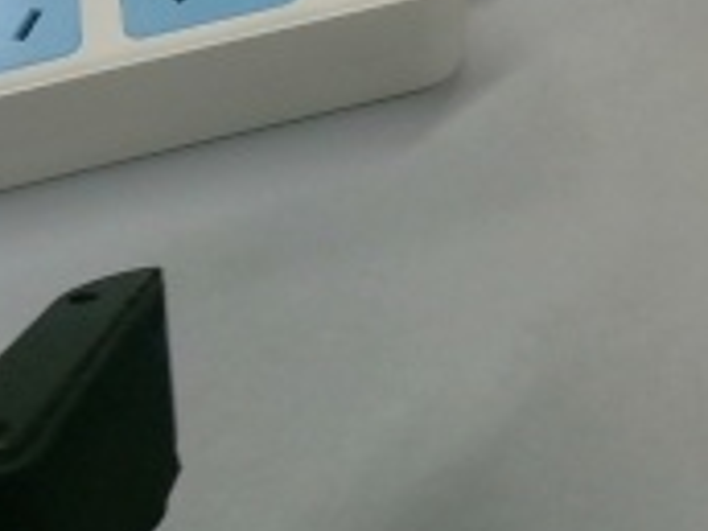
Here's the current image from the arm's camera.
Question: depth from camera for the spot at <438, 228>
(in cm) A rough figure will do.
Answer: 18 cm

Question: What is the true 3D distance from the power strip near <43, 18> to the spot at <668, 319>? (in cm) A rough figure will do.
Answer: 13 cm

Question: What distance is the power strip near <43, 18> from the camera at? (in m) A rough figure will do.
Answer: 0.17 m

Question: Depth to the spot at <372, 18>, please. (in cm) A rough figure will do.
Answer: 17 cm

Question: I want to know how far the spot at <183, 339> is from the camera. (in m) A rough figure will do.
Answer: 0.17 m

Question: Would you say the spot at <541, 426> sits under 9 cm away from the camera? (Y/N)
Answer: N

